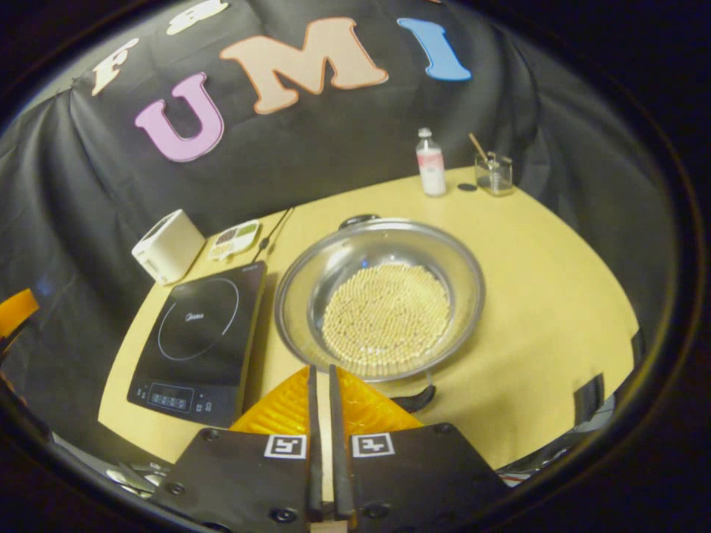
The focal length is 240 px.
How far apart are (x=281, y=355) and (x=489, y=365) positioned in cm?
28.7

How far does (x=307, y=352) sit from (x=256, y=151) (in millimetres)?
601

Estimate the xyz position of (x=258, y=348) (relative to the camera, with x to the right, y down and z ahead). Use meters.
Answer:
(-0.150, 0.148, 0.333)

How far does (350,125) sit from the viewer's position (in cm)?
53.5

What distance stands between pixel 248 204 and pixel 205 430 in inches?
29.21

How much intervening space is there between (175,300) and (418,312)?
46.8 cm

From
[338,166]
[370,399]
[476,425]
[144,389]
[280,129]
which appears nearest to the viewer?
[370,399]

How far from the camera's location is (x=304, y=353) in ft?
0.852

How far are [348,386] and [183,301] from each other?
17.09 inches

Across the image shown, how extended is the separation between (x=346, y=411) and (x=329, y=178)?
26.57 inches

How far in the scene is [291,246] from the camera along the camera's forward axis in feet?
1.796

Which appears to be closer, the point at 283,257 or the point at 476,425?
the point at 476,425

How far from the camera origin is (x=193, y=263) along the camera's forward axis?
625 mm

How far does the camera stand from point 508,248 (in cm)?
36.9

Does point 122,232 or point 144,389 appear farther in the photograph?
point 122,232

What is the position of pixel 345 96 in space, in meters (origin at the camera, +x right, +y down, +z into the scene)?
(-0.001, -0.498, 0.467)

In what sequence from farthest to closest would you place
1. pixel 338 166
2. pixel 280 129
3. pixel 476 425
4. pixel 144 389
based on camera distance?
pixel 338 166 > pixel 280 129 > pixel 144 389 > pixel 476 425

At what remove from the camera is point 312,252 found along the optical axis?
355 millimetres

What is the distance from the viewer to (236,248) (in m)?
0.588

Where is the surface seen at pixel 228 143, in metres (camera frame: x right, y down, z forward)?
(-0.336, -0.397, 0.513)

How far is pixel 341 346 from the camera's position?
307 millimetres

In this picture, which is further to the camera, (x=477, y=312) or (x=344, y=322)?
(x=344, y=322)

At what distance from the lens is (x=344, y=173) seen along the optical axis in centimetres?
64.6
